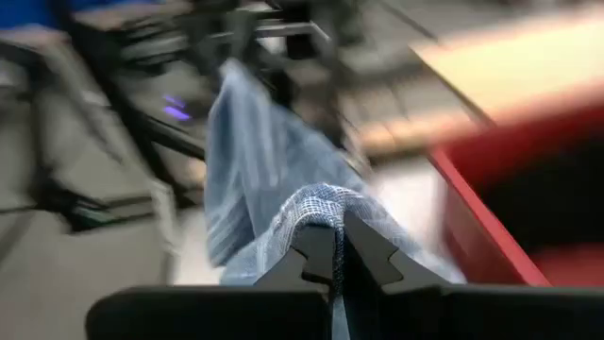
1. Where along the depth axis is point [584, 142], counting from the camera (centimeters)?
46.4 centimeters
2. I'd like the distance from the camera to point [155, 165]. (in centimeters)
61.2 centimeters
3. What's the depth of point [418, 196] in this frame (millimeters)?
662 millimeters
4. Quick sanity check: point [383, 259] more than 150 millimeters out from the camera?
No
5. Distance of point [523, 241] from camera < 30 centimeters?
No
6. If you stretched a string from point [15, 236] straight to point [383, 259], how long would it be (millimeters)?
2461 millimeters
